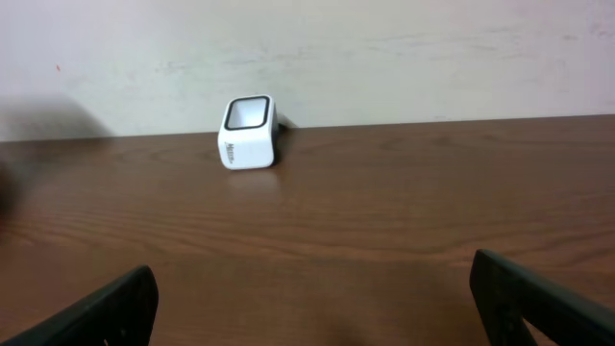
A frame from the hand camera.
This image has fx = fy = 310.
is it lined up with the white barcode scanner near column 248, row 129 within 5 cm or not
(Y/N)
N

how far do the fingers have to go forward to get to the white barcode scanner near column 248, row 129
Around 405 mm to go.

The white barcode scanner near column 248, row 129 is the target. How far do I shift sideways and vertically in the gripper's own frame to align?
You'd move 92 mm to the left and 73 mm down.

